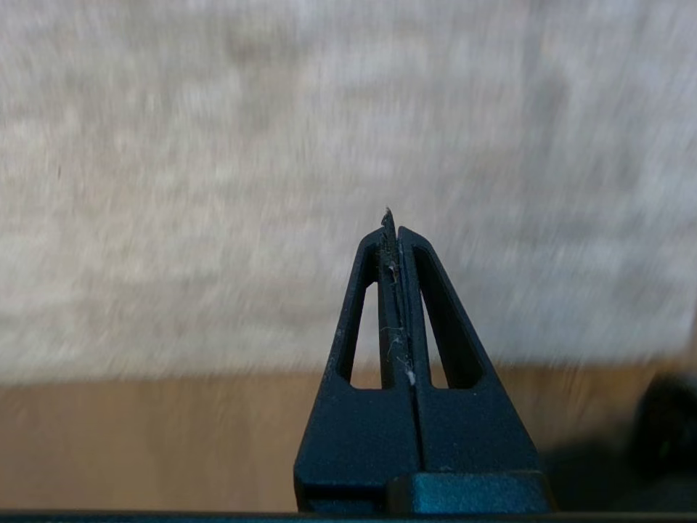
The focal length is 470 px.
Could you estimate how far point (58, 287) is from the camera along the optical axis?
1.632 ft

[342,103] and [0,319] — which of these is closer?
[342,103]

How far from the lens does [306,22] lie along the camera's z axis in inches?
15.80

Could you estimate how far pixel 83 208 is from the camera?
46.5cm

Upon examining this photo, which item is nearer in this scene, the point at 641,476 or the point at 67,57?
the point at 67,57

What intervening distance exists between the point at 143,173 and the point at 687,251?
53.3 centimetres

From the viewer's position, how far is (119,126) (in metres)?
0.436

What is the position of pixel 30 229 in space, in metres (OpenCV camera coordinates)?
(-0.324, -0.033, 0.476)

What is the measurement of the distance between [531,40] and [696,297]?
307mm

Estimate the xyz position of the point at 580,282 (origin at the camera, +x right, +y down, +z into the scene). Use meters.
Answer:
(0.231, 0.021, 0.465)

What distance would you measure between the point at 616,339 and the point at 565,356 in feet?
0.174

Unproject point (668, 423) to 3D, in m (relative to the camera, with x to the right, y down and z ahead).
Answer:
(0.327, 0.166, 0.472)

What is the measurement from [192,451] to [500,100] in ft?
1.719

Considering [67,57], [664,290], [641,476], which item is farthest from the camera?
[641,476]

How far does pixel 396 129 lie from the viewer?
428mm

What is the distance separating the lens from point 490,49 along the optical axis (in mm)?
404

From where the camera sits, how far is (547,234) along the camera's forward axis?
45.4cm

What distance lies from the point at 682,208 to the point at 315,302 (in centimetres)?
36.6

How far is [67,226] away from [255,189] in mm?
198

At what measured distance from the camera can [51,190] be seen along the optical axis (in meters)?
0.461

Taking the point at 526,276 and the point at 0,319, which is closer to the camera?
the point at 526,276

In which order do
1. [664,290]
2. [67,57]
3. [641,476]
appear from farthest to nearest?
[641,476] > [664,290] > [67,57]

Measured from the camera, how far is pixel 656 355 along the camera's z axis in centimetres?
48.4
